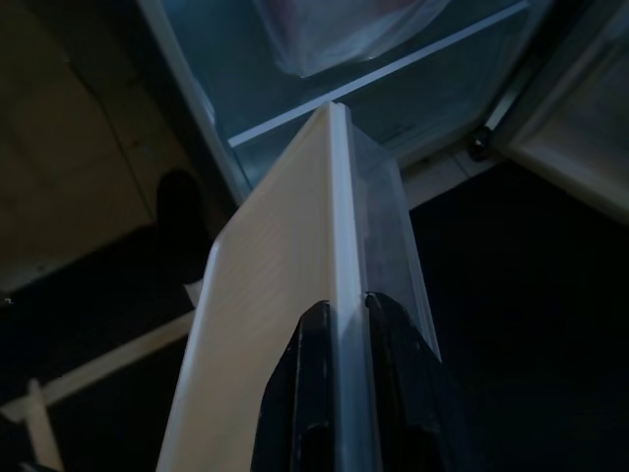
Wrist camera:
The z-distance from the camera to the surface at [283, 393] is 8 centimeters.
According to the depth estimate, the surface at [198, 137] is 37 centimeters from the camera.
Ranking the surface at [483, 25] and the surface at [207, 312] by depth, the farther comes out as the surface at [483, 25].
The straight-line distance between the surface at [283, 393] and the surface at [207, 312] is 23 centimeters.
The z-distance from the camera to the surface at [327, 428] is 7 centimeters.
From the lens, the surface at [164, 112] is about 33 centimeters away.
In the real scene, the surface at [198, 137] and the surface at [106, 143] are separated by 55 centimeters, point to point.
